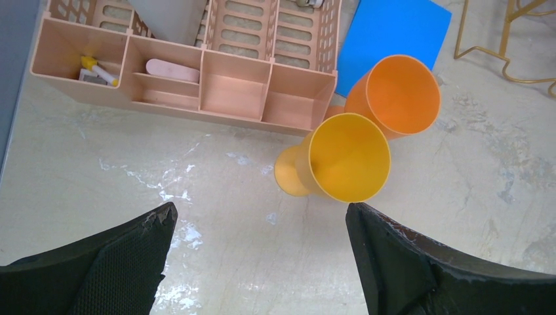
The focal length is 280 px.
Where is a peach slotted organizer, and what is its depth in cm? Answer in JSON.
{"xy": [246, 85], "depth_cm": 39.0}
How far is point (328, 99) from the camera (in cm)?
36.5
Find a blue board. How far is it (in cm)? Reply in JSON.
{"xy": [398, 26], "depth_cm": 46.9}
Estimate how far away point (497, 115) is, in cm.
50.7
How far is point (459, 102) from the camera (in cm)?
49.3
